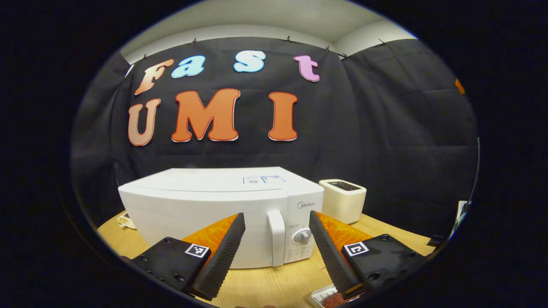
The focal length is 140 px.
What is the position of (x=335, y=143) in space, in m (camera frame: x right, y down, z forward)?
(0.382, -0.098, 0.787)

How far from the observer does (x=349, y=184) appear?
50.3 centimetres

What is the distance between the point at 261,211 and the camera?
19.7cm

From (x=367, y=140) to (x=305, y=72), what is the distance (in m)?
0.683

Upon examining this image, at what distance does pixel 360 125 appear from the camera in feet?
2.724

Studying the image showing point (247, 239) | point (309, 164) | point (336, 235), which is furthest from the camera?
point (309, 164)

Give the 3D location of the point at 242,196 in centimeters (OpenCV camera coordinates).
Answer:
(-4.7, 6.7, 19.9)

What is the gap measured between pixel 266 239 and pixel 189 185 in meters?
0.186

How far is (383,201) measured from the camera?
0.643 metres

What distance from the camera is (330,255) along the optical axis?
0.221ft

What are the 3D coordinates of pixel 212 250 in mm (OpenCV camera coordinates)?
(-43, 75, 68)

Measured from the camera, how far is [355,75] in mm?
768

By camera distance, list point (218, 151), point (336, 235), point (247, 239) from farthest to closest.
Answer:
point (218, 151) → point (247, 239) → point (336, 235)

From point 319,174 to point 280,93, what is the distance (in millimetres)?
580

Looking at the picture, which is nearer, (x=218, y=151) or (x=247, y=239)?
(x=247, y=239)

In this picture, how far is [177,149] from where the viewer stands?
22.89 inches

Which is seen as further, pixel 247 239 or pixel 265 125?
pixel 265 125

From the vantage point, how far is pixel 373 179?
0.735 meters

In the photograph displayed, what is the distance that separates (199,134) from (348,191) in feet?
2.304

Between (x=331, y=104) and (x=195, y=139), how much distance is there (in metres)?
0.843

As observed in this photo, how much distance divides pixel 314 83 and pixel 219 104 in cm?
62.8

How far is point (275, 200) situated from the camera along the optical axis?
20.1 cm

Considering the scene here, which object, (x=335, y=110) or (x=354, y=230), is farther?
(x=335, y=110)
